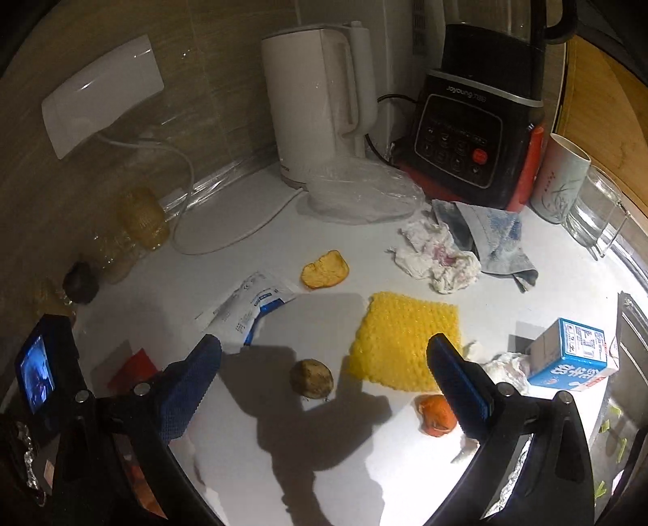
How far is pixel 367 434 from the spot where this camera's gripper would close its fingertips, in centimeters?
11.6

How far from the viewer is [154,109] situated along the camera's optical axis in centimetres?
26.2

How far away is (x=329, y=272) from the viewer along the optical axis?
10.69 inches

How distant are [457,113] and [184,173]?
0.435 m

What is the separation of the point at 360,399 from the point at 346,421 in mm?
23

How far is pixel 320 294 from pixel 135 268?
31.6 centimetres

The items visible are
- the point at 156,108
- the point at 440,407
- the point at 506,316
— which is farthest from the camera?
the point at 156,108

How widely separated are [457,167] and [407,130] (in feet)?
0.509

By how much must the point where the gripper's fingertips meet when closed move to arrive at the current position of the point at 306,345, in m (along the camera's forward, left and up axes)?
(0.100, 0.017, -0.039)

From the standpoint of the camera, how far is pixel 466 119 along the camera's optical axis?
0.753ft

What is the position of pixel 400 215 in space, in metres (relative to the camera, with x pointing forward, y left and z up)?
(0.312, -0.101, 0.067)

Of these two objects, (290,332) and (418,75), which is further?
(418,75)

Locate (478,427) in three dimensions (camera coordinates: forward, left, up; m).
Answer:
(0.057, -0.050, -0.052)

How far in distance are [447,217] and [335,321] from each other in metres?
0.190

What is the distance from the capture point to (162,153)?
0.318 metres

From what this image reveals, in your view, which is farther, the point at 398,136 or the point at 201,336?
the point at 398,136

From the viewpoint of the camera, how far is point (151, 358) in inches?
8.97

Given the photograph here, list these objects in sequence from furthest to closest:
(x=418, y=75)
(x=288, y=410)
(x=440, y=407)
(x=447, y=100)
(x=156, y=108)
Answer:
(x=418, y=75)
(x=156, y=108)
(x=447, y=100)
(x=288, y=410)
(x=440, y=407)

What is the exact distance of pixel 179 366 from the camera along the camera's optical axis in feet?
0.252

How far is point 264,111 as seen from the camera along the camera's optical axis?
15.77 inches

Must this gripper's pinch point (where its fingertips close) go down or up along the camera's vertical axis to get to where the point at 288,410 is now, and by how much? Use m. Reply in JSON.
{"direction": "down", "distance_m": 0.089}

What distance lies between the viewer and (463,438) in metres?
0.150

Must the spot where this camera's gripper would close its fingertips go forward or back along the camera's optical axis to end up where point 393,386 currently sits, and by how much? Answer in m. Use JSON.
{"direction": "forward", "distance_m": 0.060}

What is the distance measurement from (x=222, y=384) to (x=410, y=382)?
174 millimetres

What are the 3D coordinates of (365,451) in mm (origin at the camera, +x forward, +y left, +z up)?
(160, -35, -151)

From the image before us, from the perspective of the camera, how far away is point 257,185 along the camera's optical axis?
1.377 ft
